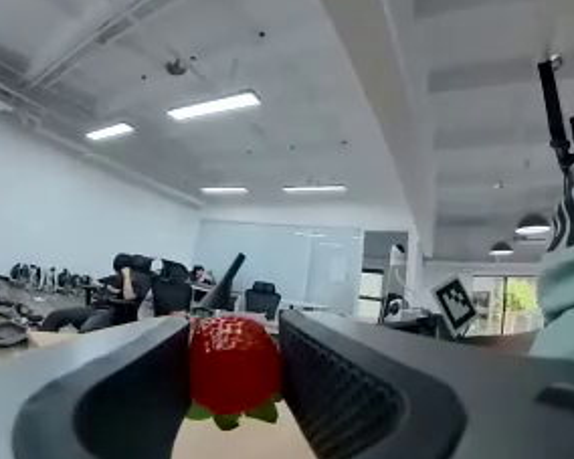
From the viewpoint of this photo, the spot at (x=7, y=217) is 3.86 meters away.
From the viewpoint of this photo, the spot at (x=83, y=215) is 5.16 meters away.
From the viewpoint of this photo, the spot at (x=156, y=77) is 3.70 meters away.
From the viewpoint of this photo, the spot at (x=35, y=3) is 1.97 meters away.
